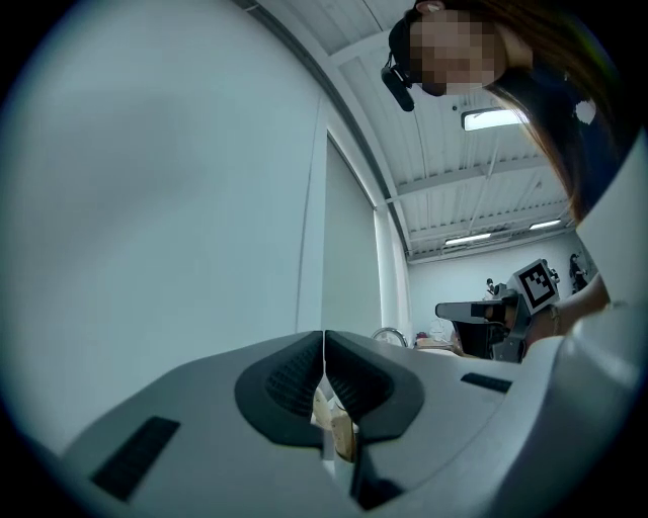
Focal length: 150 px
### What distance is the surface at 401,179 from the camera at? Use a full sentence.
Looking through the camera, the surface at 401,179 is about 6.9 feet away.

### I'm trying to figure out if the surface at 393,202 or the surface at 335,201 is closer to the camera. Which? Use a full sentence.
Between the surface at 393,202 and the surface at 335,201, the one more in the foreground is the surface at 335,201.

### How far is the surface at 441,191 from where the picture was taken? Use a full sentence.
The estimated depth of the surface at 441,191 from the camera is 7.2 feet.

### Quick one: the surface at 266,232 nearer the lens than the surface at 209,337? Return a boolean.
false

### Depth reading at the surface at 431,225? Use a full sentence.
In camera coordinates, the surface at 431,225 has a depth of 10.8 feet.

